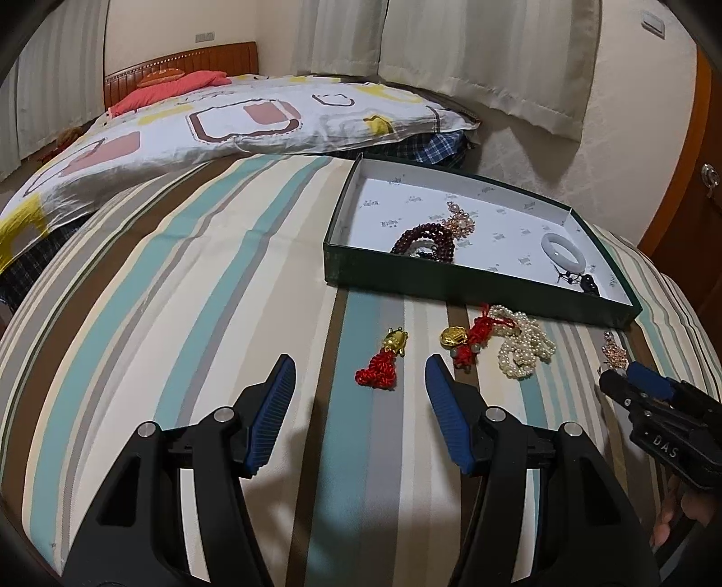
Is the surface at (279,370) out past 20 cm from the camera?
No

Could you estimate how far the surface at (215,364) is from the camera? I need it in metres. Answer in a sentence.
From the lens, the surface at (215,364) is about 0.147 m away.

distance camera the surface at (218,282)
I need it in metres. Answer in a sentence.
The distance from the camera to the surface at (218,282) is 0.193 m.

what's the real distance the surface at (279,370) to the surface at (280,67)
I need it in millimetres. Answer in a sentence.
distance from the surface at (279,370) to the surface at (280,67) is roughly 2409 mm

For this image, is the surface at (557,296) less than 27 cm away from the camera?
Yes

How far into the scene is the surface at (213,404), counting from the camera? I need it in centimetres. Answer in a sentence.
From the lens, the surface at (213,404) is about 13.0 cm away.

